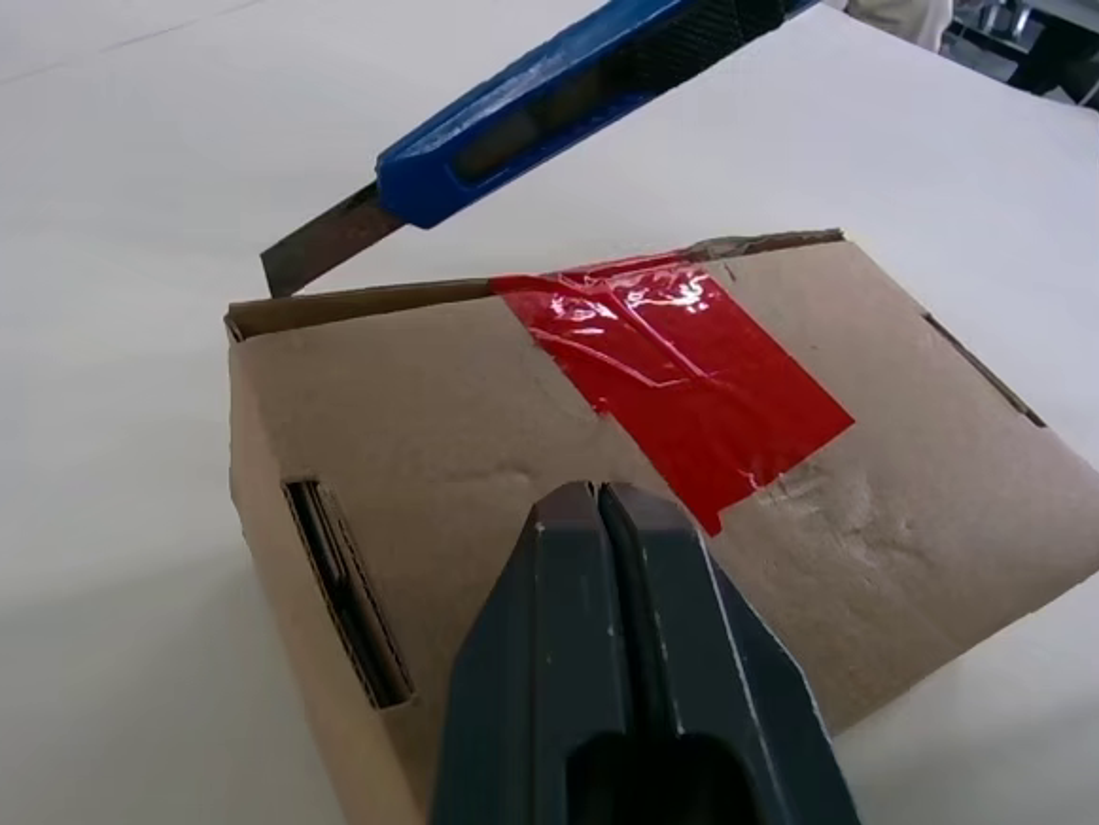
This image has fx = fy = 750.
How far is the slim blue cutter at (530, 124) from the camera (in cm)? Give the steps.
Real size ≈ 1.5 cm
Edges: (500, 72), (550, 157)
Apparent size = sqrt((550 - 500)^2 + (157 - 72)^2) = 99 px
Depth = focal length * real size / apparent size = 750 * 1.5 / 99 = 11.4 cm
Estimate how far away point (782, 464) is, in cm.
12.6
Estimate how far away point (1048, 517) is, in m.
0.135
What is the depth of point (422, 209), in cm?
12.5
